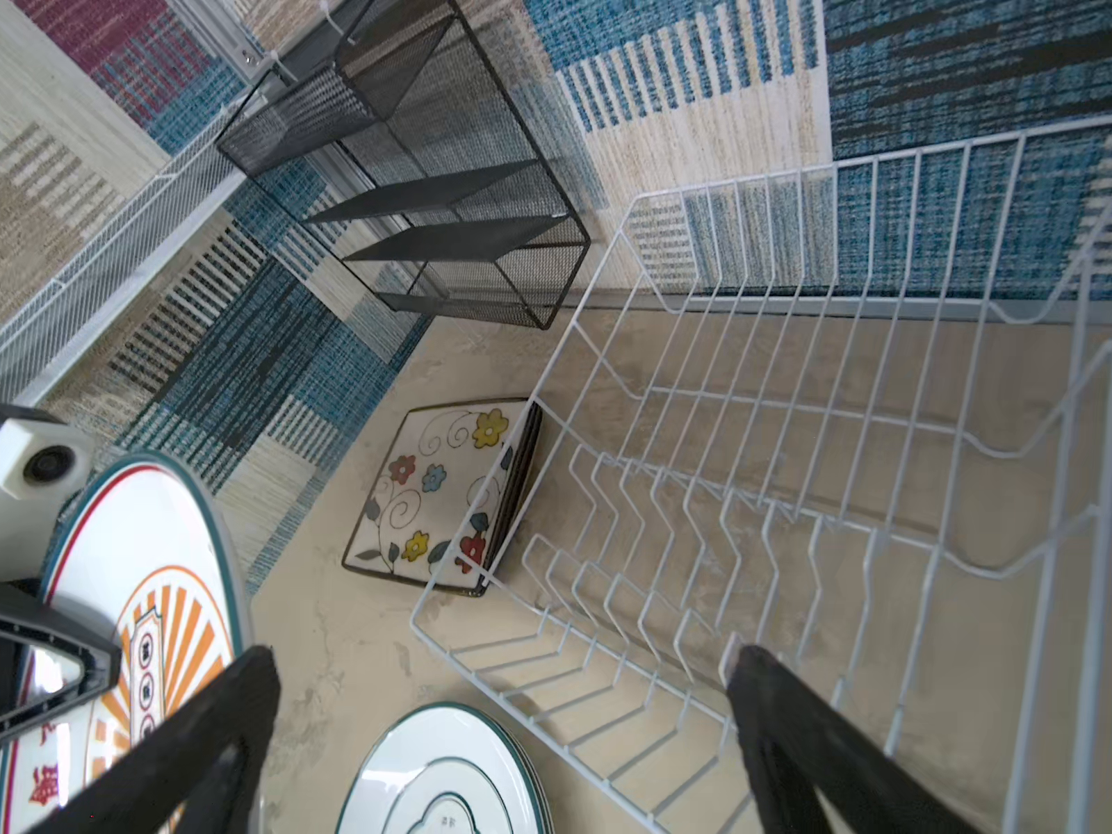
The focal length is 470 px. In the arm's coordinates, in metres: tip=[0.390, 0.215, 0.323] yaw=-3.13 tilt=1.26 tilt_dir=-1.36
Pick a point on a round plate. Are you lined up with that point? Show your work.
Round plate: pixel (445, 777)
Spot straight below the gripper: (767, 813)
Error right in the picture ≈ -0.244 m
Error up in the picture ≈ 0.028 m
Picture right, in the arm's axes = (cos(yaw), sin(yaw)) = (cos(-3.13), sin(-3.13)) = (-1.000, -0.012)
Picture up, in the arm's axes = (-sin(yaw), cos(yaw)) = (0.012, -1.000)
Move = error right · picture right + error up · picture up = -0.244 · (-1.000, -0.012) + 0.028 · (0.012, -1.000) = (0.244, -0.025) m
New position = tip + move = (0.390, 0.215) + (0.244, -0.025) = (0.634, 0.190) m
Distance to move = √(0.244² + (-0.025)²) = 0.245 m
Lined up (within 0.02 m)? 0.245 ≥ 0.02, so no
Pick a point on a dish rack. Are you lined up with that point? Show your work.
Dish rack: pixel (829, 450)
Spot straight below the gripper: (767, 813)
Error right in the picture ≈ 0.121 m
Error up in the picture ≈ 0.211 m
Picture right, in the arm's axes = (cos(yaw), sin(yaw)) = (cos(-3.13), sin(-3.13)) = (-1.000, -0.012)
Picture up, in the arm's axes = (-sin(yaw), cos(yaw)) = (0.012, -1.000)
Move = error right · picture right + error up · picture up = 0.121 · (-1.000, -0.012) + 0.211 · (0.012, -1.000) = (-0.118, -0.212) m
New position = tip + move = (0.390, 0.215) + (-0.118, -0.212) = (0.272, 0.003) m
Distance to move = √((-0.118)² + (-0.212)²) = 0.243 m
Lined up (within 0.02 m)? 0.243 ≥ 0.02, so no
